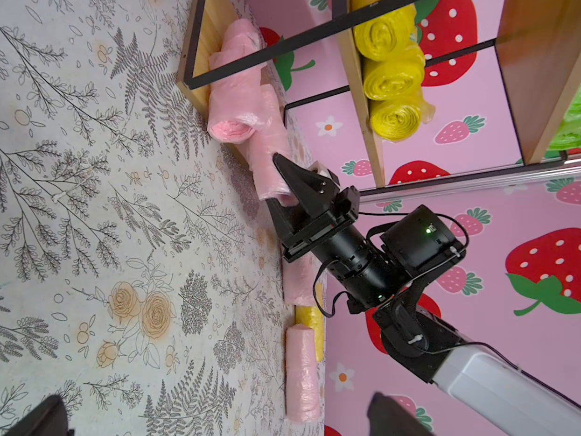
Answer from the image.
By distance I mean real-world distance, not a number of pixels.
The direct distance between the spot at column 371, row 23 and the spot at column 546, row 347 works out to 71.4 centimetres.
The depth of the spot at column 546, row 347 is 72.0 centimetres.
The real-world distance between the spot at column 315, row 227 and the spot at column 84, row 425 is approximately 26.0 centimetres.
